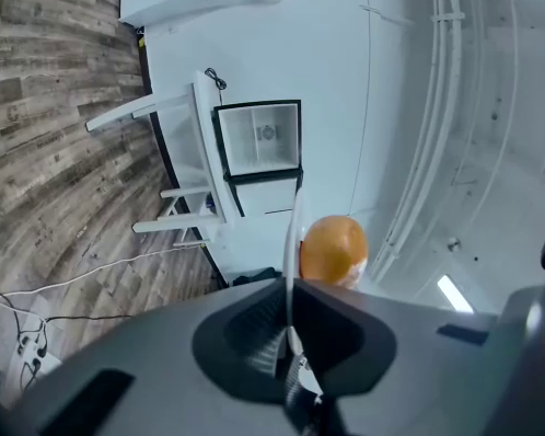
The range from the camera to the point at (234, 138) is 102.5 cm.
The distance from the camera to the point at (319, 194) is 193.8 cm.
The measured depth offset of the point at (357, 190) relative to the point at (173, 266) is 43.1 cm.
